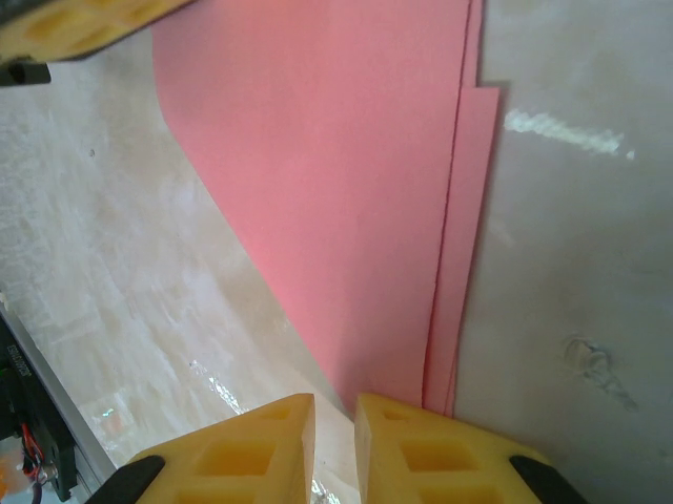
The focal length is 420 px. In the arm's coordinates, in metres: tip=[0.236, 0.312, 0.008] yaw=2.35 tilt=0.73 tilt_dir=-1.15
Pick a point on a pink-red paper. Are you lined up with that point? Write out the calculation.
Pink-red paper: pixel (309, 109)
Where the gripper would land if it went straight down: (345, 408)
Error right in the picture ≈ -0.007 m
Error up in the picture ≈ 0.066 m
Picture right, in the arm's axes = (cos(yaw), sin(yaw)) = (cos(2.35), sin(2.35)) = (-0.703, 0.711)
Picture up, in the arm's axes = (-sin(yaw), cos(yaw)) = (-0.711, -0.703)
Move = error right · picture right + error up · picture up = -0.007 · (-0.703, 0.711) + 0.066 · (-0.711, -0.703) = (-0.042, -0.051) m
Goal = tip + move = (0.236, 0.312) + (-0.042, -0.051) = (0.194, 0.261) m
Distance to move = √((-0.042)² + (-0.051)²) = 0.066 m
Lined up (within 0.02 m)? 0.066 ≥ 0.02, so no
